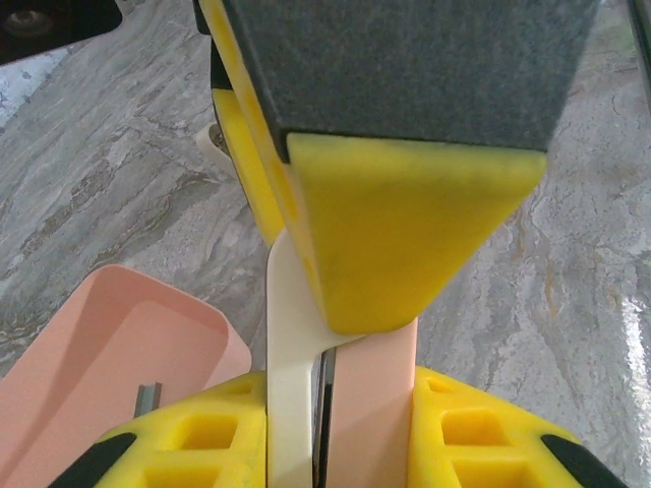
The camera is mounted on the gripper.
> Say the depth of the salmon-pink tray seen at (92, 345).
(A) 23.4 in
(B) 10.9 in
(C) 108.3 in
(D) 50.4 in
(B)
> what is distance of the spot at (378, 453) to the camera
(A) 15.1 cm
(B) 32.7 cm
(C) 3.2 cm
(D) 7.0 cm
(D)
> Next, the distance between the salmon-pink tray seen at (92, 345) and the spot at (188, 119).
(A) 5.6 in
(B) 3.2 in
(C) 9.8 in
(C)
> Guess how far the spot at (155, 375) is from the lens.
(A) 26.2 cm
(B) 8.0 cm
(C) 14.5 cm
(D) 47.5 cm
(A)
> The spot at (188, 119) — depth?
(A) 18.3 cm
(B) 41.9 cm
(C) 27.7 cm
(B)
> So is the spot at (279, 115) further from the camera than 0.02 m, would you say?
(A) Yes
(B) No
(A)
